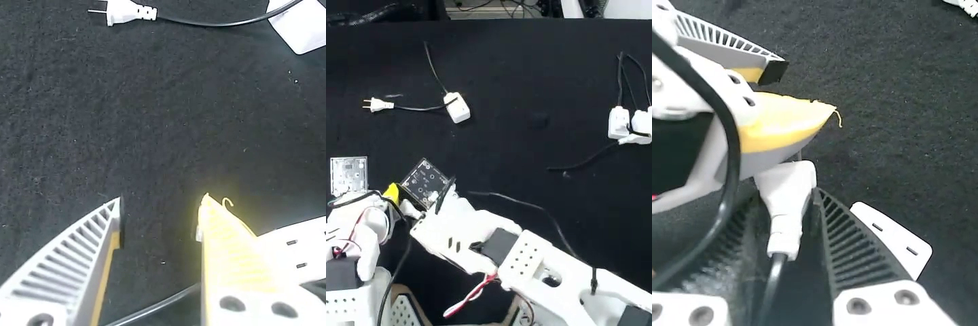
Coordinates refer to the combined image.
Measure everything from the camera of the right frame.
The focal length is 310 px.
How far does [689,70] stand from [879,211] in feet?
0.492

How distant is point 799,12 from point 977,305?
25.1cm

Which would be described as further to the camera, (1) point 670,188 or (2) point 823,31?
(2) point 823,31

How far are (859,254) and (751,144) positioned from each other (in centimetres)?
4.7

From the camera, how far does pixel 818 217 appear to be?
0.377ft

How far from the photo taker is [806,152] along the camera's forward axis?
0.706 ft

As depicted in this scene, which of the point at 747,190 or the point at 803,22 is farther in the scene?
the point at 803,22

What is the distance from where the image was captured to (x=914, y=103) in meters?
0.225

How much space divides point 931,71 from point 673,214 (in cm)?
21.1

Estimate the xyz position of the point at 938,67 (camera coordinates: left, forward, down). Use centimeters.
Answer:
(-9.3, 23.6, -7.2)

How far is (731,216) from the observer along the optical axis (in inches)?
4.12

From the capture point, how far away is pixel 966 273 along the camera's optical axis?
0.593ft

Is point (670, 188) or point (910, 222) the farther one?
point (910, 222)

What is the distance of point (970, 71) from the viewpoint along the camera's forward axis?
23.3 cm

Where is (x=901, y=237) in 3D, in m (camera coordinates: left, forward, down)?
(-0.048, 0.173, 0.041)

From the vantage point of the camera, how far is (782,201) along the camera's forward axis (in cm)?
11.6

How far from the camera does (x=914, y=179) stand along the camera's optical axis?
0.204 m
